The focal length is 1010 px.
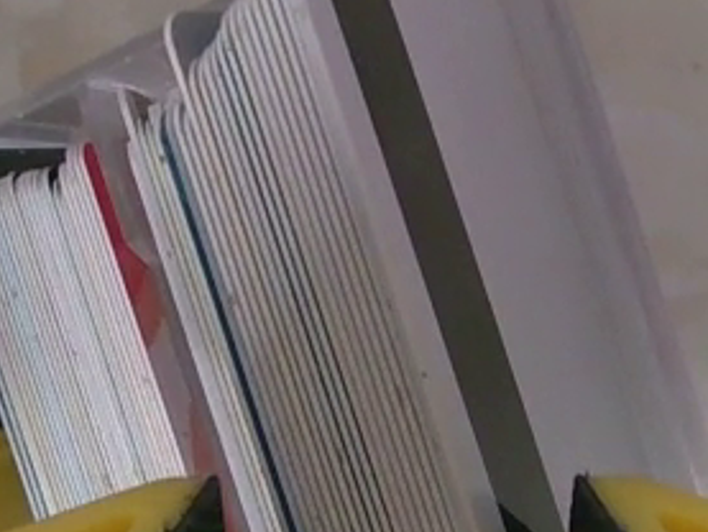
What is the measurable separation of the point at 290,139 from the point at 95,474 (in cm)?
6.2

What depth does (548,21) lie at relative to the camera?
0.153 m

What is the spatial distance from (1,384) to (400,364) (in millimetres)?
68

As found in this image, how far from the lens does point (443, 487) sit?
3.69 inches

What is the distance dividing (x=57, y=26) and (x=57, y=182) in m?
0.076

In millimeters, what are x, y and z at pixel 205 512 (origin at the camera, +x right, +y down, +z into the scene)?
(-13, 21, 91)

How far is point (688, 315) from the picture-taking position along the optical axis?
0.155m

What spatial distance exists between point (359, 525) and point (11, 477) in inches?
2.69

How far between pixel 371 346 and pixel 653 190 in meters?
0.075

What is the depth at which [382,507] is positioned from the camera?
98mm

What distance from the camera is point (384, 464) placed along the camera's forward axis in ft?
0.316

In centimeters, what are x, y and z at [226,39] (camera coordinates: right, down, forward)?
(-1.2, -2.2, 9.7)

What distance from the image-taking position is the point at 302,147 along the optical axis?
0.311 ft

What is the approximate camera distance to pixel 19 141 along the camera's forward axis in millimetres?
134

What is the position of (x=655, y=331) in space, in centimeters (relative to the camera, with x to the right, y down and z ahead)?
(4.7, 1.0, 15.7)

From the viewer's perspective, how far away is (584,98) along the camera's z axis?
15.3cm

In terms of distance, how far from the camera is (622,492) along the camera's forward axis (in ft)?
0.284
